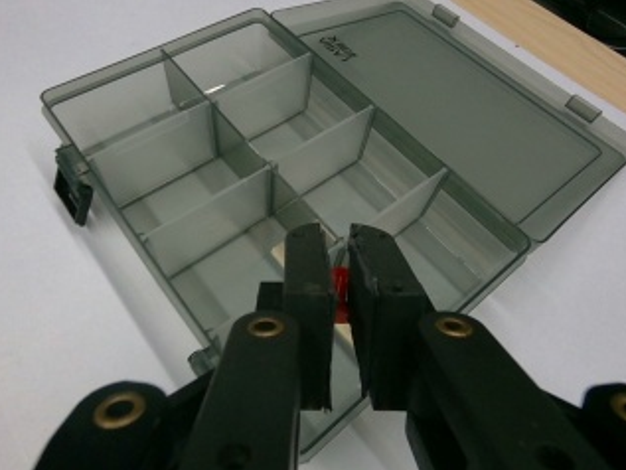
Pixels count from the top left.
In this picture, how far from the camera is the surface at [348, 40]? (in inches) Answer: 11.4 inches
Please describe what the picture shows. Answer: The picture shows a black gripper holding a small red item above an open, translucent grey compartment box on a white surface.
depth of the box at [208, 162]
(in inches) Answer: 9.2 inches
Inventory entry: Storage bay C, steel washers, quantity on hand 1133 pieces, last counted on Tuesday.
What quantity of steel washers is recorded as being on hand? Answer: 1133 pieces
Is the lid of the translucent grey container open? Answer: Yes, the lid of the container is open.
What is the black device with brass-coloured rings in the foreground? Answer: A robotic gripper
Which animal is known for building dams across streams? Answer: The beaver
